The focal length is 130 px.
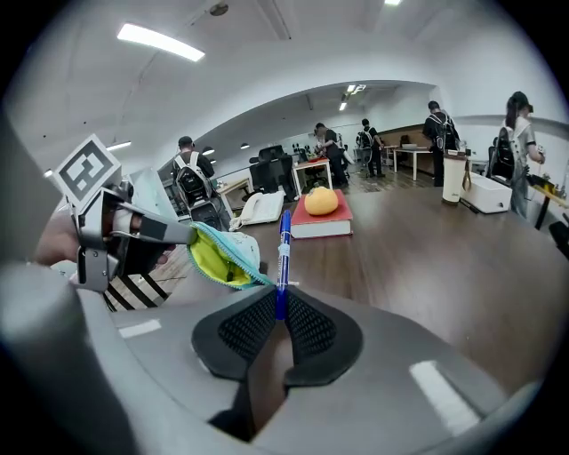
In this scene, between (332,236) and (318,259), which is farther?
(332,236)

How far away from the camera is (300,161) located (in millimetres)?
3390

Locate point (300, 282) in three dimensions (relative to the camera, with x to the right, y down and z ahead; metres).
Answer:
(0.028, 0.120, 0.248)

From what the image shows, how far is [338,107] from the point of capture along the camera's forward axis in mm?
4086

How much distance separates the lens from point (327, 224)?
340mm

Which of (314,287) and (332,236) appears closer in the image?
(314,287)

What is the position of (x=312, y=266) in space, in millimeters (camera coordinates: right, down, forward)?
(58, 97, 278)

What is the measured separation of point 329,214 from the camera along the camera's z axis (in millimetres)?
366

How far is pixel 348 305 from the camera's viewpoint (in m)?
0.070

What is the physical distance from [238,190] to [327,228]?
2879mm

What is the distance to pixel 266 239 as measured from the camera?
0.424 m

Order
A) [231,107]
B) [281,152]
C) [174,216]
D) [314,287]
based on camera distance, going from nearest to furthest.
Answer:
[314,287], [281,152], [231,107], [174,216]

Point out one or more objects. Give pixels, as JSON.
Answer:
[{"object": "open pouch", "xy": [218, 257]}, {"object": "pen", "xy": [283, 253]}]

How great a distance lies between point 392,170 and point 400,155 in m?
0.533

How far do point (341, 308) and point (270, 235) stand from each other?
38.1 centimetres

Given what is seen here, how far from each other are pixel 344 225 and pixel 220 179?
10.828 feet

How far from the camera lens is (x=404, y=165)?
3170 millimetres

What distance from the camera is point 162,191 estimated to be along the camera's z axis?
3.630 m
